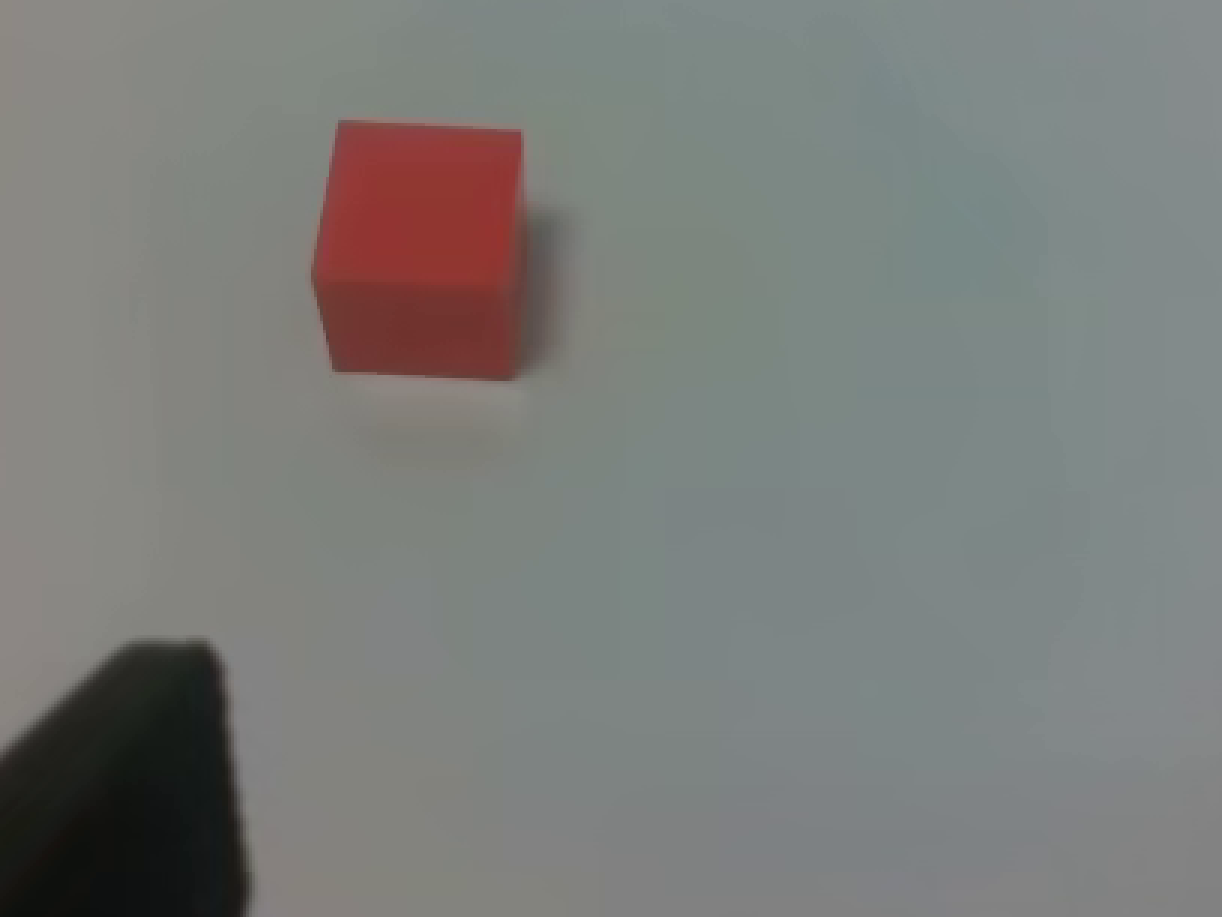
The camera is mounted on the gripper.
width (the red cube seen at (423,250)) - 1.7in
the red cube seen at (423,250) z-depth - 14.8in
